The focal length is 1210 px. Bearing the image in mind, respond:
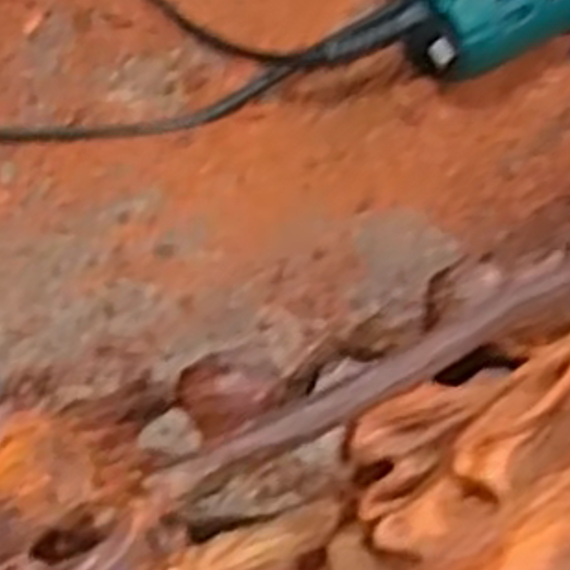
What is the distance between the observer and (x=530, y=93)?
0.53m

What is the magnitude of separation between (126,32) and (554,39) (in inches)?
7.66

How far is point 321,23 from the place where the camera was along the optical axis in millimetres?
547

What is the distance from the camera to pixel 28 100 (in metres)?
0.54

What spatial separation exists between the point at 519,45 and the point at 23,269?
228mm

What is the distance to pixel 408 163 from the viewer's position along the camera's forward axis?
513 mm

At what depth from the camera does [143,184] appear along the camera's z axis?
51.3cm

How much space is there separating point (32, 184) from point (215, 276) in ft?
0.30

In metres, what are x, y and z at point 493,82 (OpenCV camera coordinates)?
(0.093, -0.090, 0.530)

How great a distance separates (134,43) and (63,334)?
0.14 meters

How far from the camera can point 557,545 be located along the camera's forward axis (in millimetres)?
263

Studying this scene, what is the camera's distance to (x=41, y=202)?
51.1 cm

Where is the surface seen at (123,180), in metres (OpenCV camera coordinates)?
(-0.068, -0.044, 0.514)

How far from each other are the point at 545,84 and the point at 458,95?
4.1 centimetres

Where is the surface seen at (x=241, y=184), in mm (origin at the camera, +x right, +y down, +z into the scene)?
(-18, -43, 512)

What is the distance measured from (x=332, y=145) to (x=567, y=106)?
108mm

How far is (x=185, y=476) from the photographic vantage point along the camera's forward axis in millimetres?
253

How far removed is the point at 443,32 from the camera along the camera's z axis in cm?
50.0
